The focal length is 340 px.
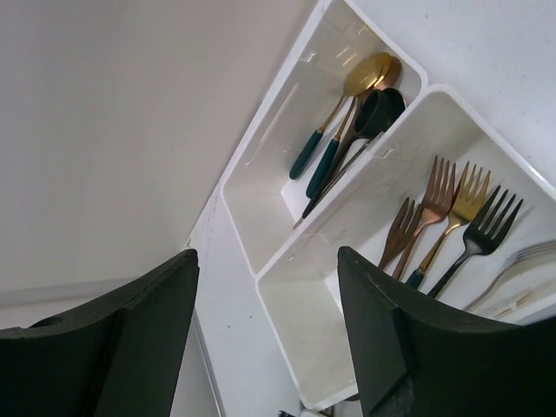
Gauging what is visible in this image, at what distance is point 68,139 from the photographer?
46.8 cm

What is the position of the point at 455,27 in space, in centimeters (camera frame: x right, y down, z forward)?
(15.7, -16.3, 30.2)

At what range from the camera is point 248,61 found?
483 mm

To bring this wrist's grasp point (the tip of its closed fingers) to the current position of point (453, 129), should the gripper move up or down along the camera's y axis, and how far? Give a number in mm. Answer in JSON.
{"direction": "up", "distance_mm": 82}

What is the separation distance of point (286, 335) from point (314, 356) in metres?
0.034

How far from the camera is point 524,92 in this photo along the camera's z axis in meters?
0.259

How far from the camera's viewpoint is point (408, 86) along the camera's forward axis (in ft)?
1.095

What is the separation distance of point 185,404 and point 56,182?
20.90 inches

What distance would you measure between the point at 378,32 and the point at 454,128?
0.304ft

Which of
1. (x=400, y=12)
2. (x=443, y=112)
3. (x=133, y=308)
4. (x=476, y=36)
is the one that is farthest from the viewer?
(x=400, y=12)

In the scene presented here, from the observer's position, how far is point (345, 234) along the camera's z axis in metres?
0.333

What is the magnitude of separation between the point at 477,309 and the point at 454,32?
241 mm

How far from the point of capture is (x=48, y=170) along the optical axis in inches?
19.42

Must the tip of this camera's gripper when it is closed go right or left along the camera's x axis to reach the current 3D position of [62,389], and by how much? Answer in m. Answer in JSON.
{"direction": "left", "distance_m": 0.032}

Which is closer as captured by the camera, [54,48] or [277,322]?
[277,322]

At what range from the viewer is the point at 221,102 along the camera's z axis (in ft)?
1.709

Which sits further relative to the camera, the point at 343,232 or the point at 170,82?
the point at 170,82

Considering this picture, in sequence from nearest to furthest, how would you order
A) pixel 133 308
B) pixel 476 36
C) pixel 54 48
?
pixel 133 308 → pixel 476 36 → pixel 54 48

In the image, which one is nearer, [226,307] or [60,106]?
[60,106]

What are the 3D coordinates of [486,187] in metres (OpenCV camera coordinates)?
(0.163, -0.019, 0.267)

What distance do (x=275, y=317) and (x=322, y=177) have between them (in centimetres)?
16.9

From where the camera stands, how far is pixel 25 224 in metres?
0.554

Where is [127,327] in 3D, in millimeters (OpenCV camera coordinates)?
(-36, 27, 80)

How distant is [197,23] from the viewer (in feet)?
1.366

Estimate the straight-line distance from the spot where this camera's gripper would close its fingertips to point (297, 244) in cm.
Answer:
17.4

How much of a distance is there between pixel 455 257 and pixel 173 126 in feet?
1.382

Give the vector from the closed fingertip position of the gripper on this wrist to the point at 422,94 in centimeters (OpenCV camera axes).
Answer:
(9.9, -9.6, 7.5)
